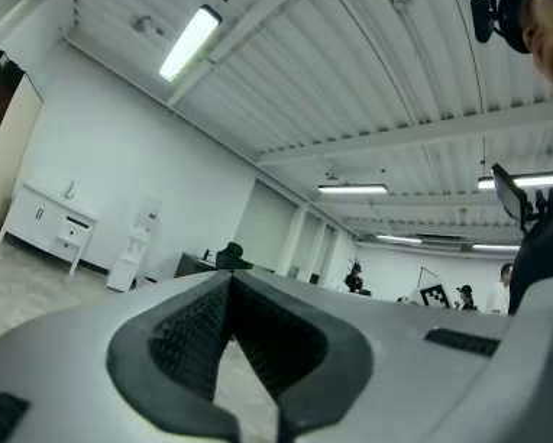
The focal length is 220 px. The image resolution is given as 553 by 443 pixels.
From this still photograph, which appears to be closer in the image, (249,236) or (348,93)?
(348,93)

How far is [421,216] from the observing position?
4.81 meters

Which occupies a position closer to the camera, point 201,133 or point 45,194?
point 45,194

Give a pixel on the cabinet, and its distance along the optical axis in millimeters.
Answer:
(54, 225), 1821 millimeters

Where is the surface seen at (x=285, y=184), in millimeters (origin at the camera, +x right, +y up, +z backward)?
(220, 807, -4880)

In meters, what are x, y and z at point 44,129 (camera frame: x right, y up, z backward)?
(-3.118, 1.062, -1.777)

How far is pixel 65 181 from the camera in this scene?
7.022ft

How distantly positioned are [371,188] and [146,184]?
3503mm

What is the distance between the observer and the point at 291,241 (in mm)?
5496

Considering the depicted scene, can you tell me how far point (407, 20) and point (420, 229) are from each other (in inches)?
197.05

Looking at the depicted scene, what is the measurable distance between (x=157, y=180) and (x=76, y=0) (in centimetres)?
288.0

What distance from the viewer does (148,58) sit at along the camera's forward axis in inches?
82.80

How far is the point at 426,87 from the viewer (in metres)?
1.71

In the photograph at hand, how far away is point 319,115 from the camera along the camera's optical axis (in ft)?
8.46

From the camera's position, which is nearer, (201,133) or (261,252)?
(201,133)

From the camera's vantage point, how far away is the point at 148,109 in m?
2.79

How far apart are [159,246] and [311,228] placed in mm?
3887

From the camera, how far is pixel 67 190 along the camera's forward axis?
217.3 centimetres
